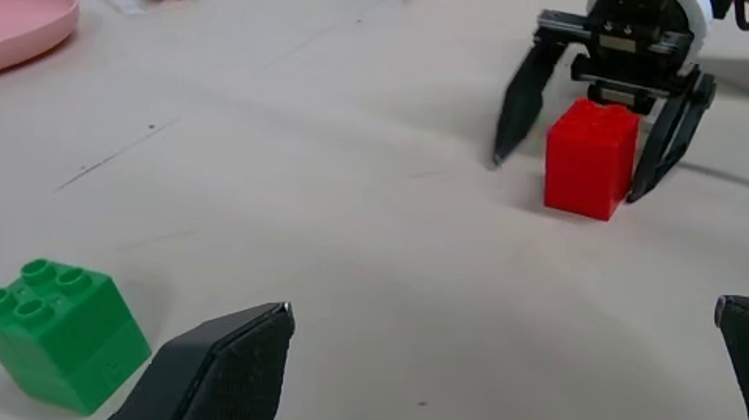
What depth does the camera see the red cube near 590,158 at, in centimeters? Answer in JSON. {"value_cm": 25.4}
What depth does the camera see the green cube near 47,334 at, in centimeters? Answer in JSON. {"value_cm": 18.6}
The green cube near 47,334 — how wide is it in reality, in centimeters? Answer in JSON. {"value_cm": 4.4}
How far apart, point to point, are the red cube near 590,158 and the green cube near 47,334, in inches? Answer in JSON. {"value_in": 8.0}
